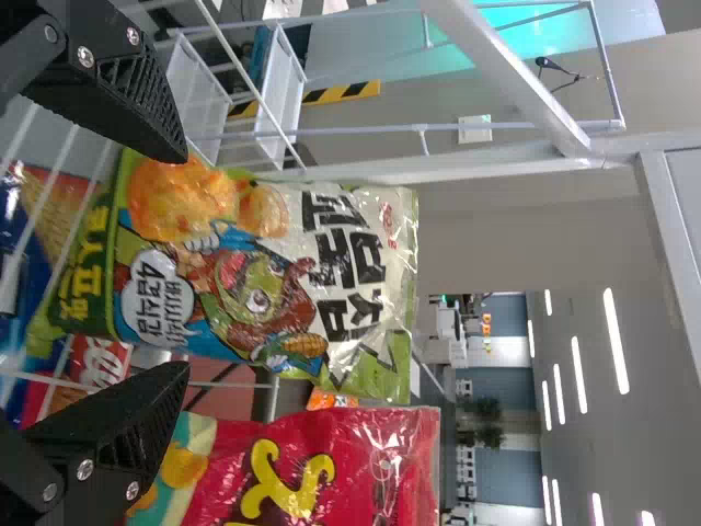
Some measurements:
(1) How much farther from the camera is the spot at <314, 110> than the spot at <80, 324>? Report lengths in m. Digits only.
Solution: 1.61
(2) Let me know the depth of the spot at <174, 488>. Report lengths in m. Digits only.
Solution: 0.19
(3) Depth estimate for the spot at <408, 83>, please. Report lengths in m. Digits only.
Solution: 1.74
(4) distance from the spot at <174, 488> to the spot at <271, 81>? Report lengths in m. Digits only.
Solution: 1.54
